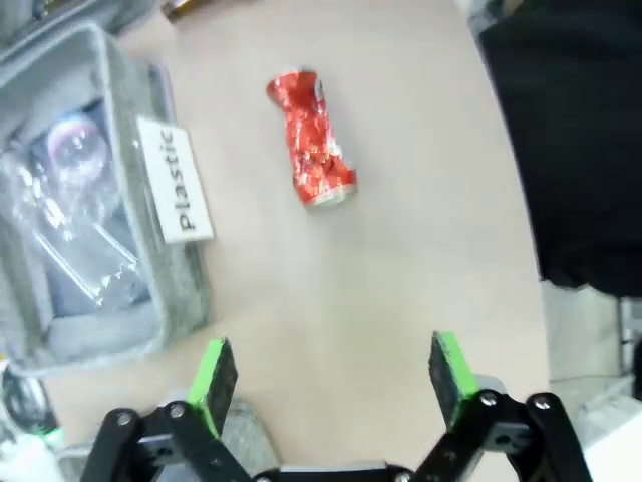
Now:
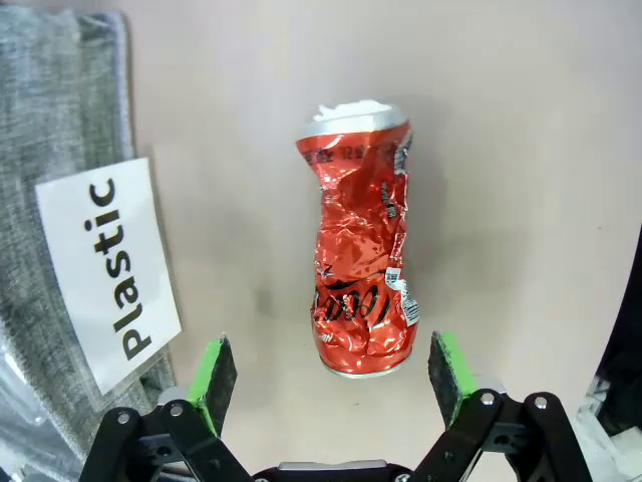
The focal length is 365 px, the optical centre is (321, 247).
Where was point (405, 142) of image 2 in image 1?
[318, 84]
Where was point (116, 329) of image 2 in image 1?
[176, 208]
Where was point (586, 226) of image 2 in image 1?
[449, 113]
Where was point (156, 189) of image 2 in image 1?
[192, 150]
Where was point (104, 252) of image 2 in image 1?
[169, 165]
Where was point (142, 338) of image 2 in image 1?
[190, 224]
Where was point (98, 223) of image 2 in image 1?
[166, 149]
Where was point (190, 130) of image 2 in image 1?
[209, 115]
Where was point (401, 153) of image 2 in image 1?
[317, 89]
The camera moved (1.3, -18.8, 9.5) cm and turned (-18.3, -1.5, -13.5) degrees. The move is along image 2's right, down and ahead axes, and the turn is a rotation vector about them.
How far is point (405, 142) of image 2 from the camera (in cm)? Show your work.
In image 1: (318, 84)
Lens distortion: too large to triangulate
Depth ≈ 15.1 cm
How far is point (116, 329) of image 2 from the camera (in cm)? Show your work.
In image 1: (176, 208)
Lens distortion: too large to triangulate
Depth ≈ 16.5 cm
